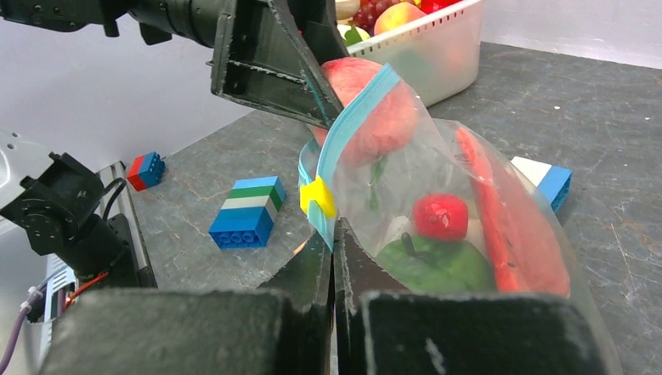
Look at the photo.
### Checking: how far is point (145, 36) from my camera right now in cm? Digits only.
31.0

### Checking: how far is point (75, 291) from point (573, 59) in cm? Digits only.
79.4

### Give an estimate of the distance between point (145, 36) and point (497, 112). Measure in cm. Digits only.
45.0

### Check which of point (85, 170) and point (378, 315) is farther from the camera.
point (85, 170)

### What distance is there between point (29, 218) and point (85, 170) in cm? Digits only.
7.6

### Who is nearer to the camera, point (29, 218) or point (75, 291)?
point (29, 218)

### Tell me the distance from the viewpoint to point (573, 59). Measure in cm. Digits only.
57.4

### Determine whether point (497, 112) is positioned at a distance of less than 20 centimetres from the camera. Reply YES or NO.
NO.

